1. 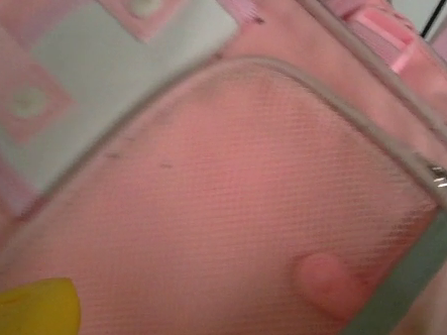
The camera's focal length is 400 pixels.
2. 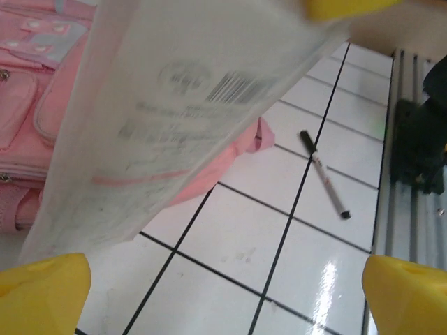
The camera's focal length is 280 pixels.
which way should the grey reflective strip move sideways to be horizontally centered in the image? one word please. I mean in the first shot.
Left.
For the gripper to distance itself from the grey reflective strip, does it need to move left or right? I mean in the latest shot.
Right.
